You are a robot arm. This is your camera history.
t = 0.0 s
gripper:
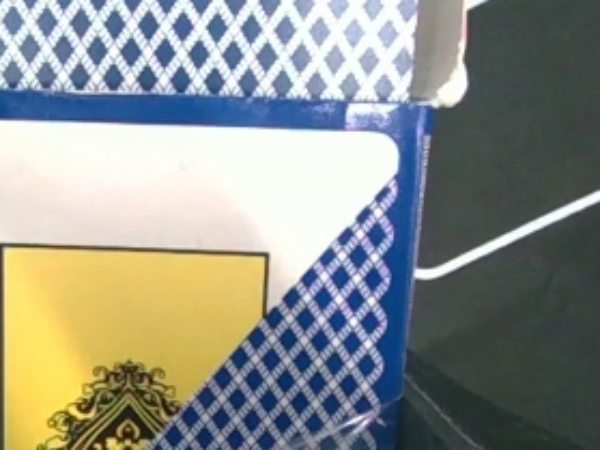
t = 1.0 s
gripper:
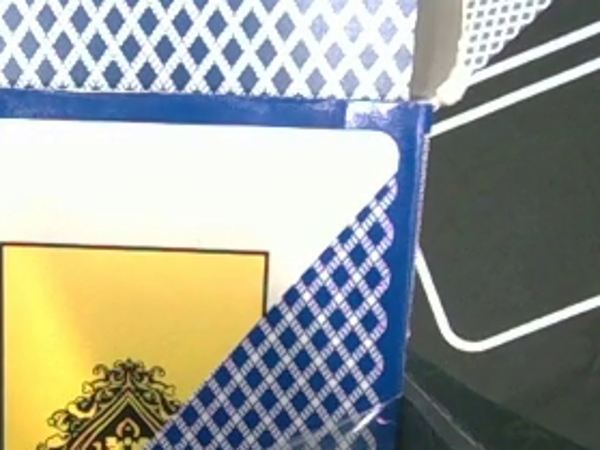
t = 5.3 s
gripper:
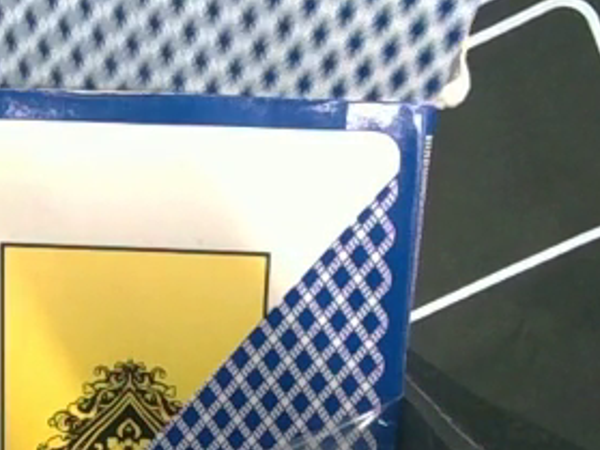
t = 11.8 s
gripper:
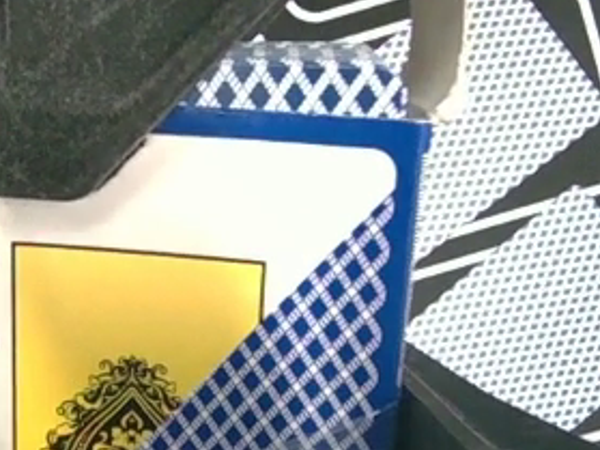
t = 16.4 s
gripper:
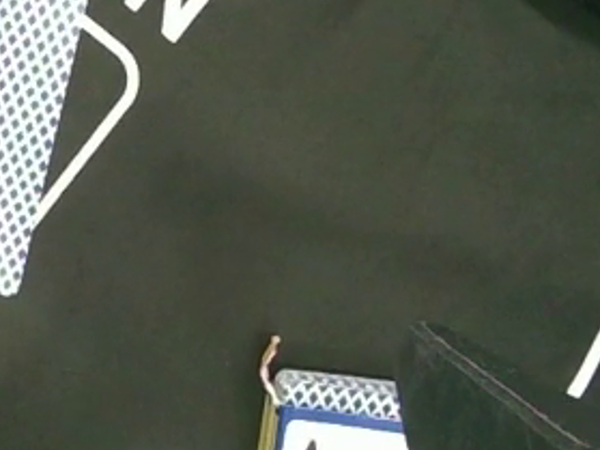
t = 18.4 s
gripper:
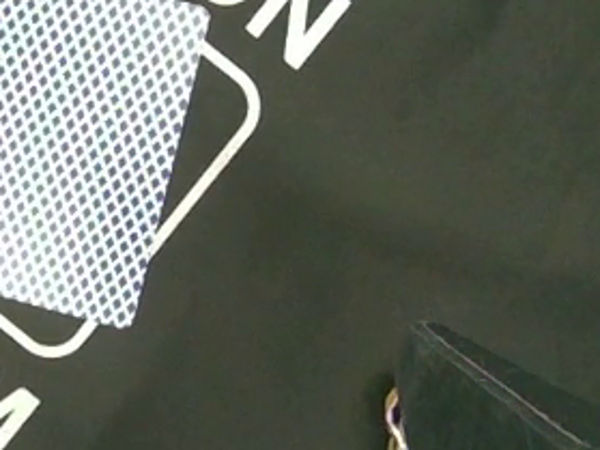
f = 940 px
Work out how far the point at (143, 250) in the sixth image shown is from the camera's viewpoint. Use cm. 24.7 cm
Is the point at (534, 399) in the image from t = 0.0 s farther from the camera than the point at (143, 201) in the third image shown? yes
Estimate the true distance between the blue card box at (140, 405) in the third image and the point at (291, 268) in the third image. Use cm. 2.4 cm
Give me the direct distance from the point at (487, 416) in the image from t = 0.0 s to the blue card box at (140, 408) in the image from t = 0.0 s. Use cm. 3.9 cm
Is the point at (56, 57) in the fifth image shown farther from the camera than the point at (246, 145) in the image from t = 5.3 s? yes
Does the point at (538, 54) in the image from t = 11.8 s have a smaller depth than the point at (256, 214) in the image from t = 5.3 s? no
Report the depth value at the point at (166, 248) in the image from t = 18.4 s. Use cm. 24.7 cm
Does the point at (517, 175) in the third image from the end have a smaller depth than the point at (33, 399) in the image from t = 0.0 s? no
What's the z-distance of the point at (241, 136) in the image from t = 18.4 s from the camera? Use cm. 24.5 cm
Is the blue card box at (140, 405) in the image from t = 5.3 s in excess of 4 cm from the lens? yes
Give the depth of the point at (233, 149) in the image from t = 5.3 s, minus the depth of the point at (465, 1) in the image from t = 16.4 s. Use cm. -15.4 cm
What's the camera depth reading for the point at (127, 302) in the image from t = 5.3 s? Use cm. 10.7 cm
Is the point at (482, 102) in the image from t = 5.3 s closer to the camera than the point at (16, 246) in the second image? no
